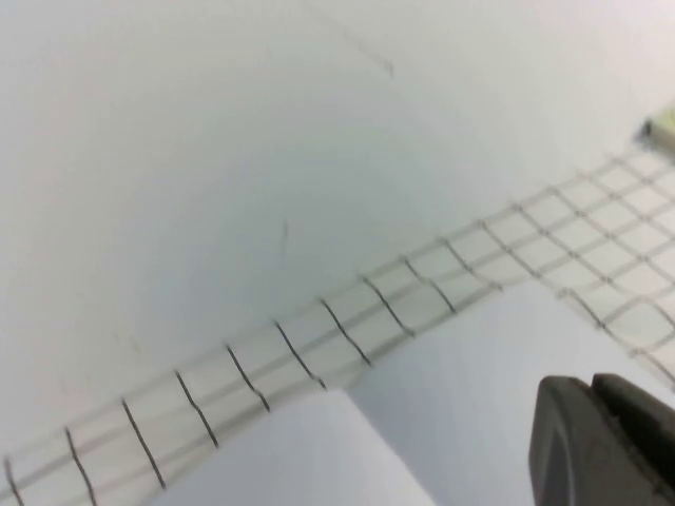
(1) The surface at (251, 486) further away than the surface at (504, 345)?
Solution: no
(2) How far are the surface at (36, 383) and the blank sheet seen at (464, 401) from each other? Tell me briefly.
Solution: Approximately 34.2cm.
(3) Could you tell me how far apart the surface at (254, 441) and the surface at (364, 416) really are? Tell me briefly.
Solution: Best guess: 9.1cm.
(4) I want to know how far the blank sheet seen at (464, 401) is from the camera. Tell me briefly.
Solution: It's about 53.5cm away.
